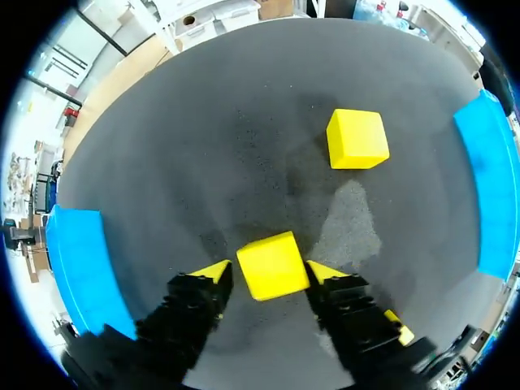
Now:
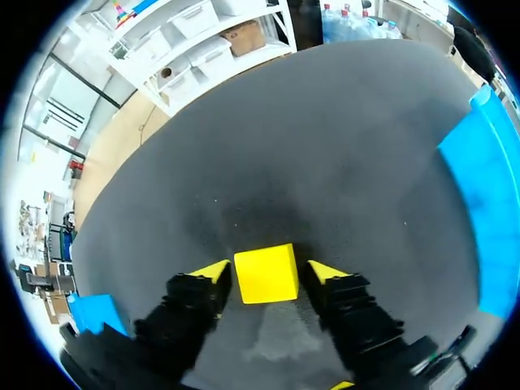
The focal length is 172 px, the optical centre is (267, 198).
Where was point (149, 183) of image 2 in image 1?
[200, 71]
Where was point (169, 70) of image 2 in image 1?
[192, 18]
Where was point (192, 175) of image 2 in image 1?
[262, 66]
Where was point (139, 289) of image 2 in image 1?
[150, 186]
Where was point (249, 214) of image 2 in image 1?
[324, 101]
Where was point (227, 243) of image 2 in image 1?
[300, 119]
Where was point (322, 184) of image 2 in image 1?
[380, 99]
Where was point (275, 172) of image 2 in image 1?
[346, 80]
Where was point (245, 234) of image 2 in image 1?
[321, 114]
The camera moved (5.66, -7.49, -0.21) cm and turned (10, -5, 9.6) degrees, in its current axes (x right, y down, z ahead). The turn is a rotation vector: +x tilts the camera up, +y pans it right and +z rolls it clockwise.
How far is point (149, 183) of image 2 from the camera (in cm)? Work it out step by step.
Match in image 1: (200, 71)
Lens distortion: too large to triangulate
Estimated depth: about 15.5 cm
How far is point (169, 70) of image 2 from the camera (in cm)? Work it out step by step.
Match in image 1: (192, 18)
Lens distortion: too large to triangulate
Estimated depth: about 72.7 cm
